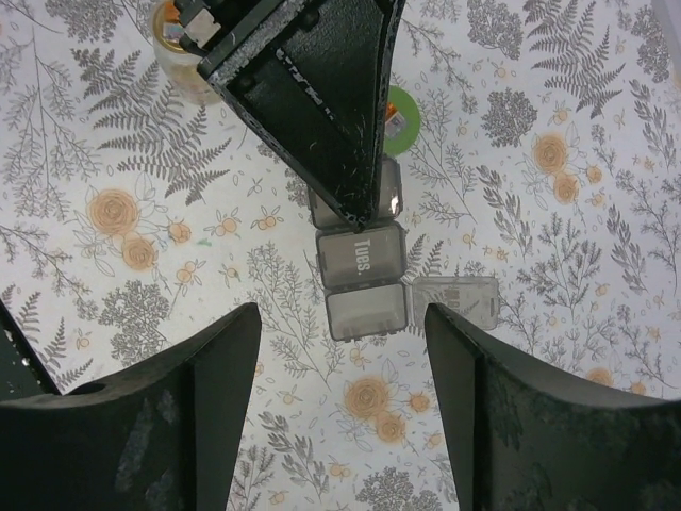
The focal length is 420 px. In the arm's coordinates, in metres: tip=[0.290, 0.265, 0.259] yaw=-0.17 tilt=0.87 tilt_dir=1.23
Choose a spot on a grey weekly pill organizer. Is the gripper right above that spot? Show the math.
Grey weekly pill organizer: pixel (363, 266)
Going straight down, the gripper lands at: (322, 300)
Error right in the picture ≈ 0.018 m
Error up in the picture ≈ 0.016 m
Picture right, in the arm's axes = (cos(yaw), sin(yaw)) = (cos(-0.17), sin(-0.17)) = (0.986, -0.169)
Picture up, in the arm's axes = (-sin(yaw), cos(yaw)) = (0.169, 0.986)
Move = error right × picture right + error up × picture up = 0.018 × (0.986, -0.169) + 0.016 × (0.169, 0.986) = (0.020, 0.013) m
New position = tip + move = (0.290, 0.265) + (0.020, 0.013) = (0.310, 0.278) m
Length of the move = √(0.020² + 0.013²) = 0.024 m
Lined up (within 0.02 m)? 0.024 ≥ 0.02, so no
